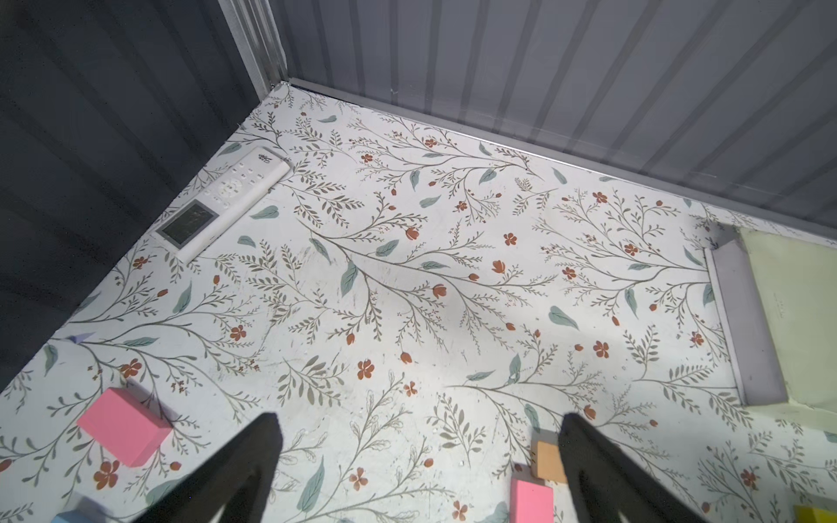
Which side of the gripper, from the camera's view, would a correct description put the tan block @ 547,467 on, left or right?
A. right
B. left

A. right

With left and right reversed by mistake, which of the dark pink block @ 117,420 or the tan block @ 547,467 would be picked as 'the one on the right'?
A. the tan block
B. the dark pink block

B. the dark pink block

Should the camera swing left or right to carry the dark pink block @ 117,420 away from the centre of the view?
A. right
B. left

A. right

